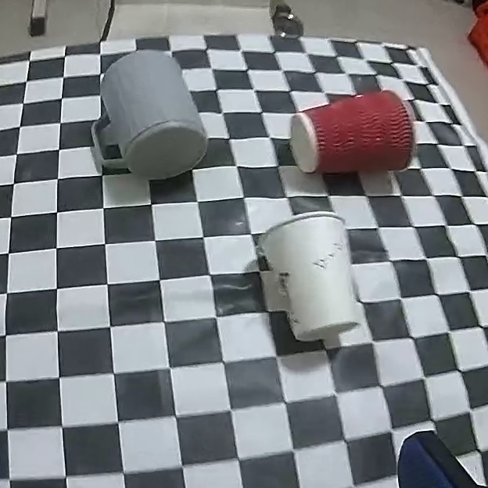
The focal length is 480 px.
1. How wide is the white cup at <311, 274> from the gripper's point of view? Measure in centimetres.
6 cm
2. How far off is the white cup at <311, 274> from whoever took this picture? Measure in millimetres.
345 mm
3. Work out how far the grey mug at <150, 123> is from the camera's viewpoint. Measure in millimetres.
376 mm
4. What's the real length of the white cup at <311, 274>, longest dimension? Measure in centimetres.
9 cm
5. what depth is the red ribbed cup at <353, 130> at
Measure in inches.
16 in
